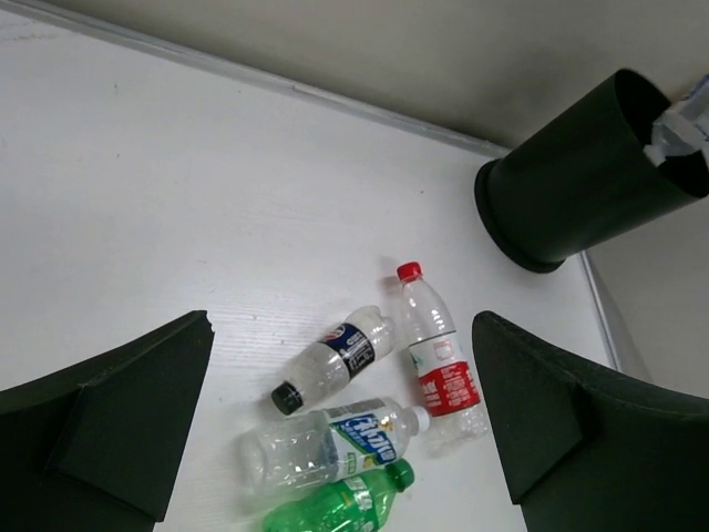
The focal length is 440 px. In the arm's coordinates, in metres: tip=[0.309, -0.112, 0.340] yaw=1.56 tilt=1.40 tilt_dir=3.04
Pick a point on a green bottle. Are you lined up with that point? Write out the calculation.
Green bottle: pixel (350, 504)
Where the gripper would land, going straight down: (181, 432)
Error right in the image ≈ 0.150 m
Error up in the image ≈ -0.059 m
Image right, in the arm's axes = (cos(yaw), sin(yaw)) = (cos(1.56), sin(1.56)) = (0.011, 1.000)
Image up, in the arm's axes = (-sin(yaw), cos(yaw)) = (-1.000, 0.011)
Move = error right × image right + error up × image up = 0.150 × (0.011, 1.000) + (-0.059) × (-1.000, 0.011) = (0.061, 0.149) m
Goal = tip + move = (0.309, -0.112) + (0.061, 0.149) = (0.370, 0.037) m
Distance to move = √(0.061² + 0.149²) = 0.161 m
Lined up (within 0.02 m)? 0.161 ≥ 0.02, so no
